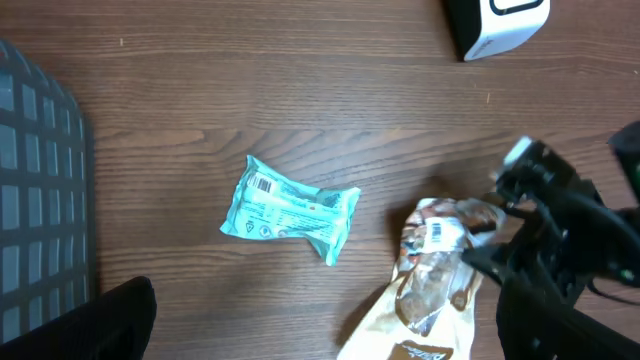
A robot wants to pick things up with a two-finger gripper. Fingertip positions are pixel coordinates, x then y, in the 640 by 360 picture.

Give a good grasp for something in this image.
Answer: [[276, 248], [299, 177]]

